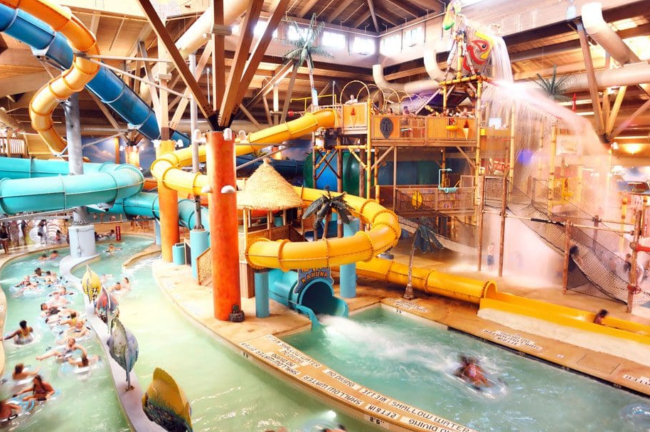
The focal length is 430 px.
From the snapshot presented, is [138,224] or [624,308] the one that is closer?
[624,308]

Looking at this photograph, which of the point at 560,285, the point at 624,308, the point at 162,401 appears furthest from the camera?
the point at 560,285

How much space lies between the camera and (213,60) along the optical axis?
9.22 meters

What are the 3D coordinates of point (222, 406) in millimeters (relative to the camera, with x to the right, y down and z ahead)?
(-1861, 3469, 7901)

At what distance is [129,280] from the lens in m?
15.3

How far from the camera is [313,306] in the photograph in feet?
40.5

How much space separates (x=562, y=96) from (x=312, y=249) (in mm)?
16821

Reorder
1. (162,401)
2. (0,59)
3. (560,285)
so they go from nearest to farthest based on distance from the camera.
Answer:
(162,401) → (560,285) → (0,59)

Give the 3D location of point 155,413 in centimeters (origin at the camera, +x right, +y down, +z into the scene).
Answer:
(-204, 238, 524)

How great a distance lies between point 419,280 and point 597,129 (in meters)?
14.4

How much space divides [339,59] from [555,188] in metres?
14.5

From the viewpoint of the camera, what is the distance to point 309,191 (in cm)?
1456

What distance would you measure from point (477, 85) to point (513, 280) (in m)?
7.49

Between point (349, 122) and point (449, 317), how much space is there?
25.7 ft

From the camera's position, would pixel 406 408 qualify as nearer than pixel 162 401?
No

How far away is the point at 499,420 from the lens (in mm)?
7396

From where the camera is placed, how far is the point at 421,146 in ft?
51.4

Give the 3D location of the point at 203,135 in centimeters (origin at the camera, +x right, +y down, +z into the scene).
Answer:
(-300, -199, 1069)

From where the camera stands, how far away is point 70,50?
13.4 meters

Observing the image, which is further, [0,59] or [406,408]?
[0,59]

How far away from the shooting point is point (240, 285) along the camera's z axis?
37.4 ft

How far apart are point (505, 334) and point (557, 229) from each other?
15.9 feet

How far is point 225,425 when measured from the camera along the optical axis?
7.29 meters
